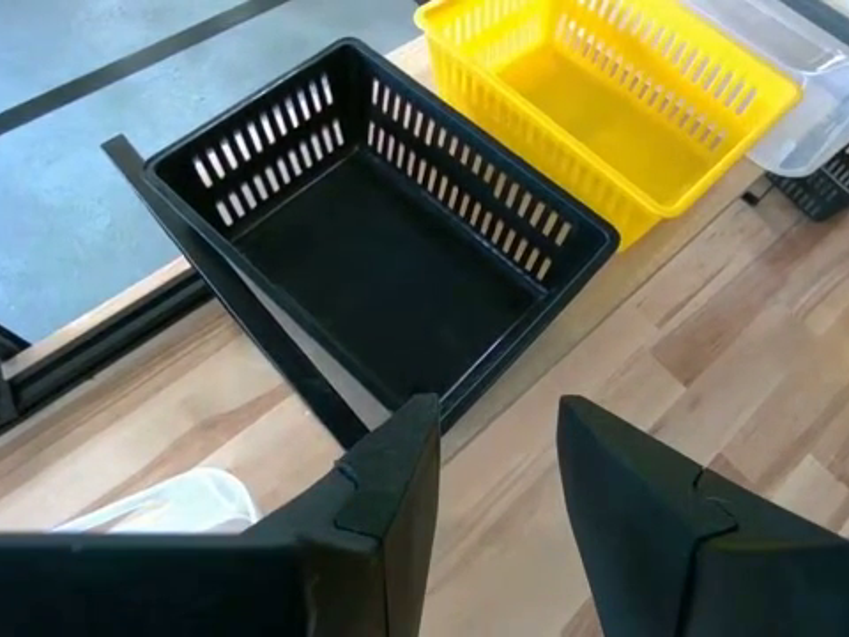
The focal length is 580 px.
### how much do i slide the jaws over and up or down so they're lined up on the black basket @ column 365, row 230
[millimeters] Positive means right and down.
[-56, -2]

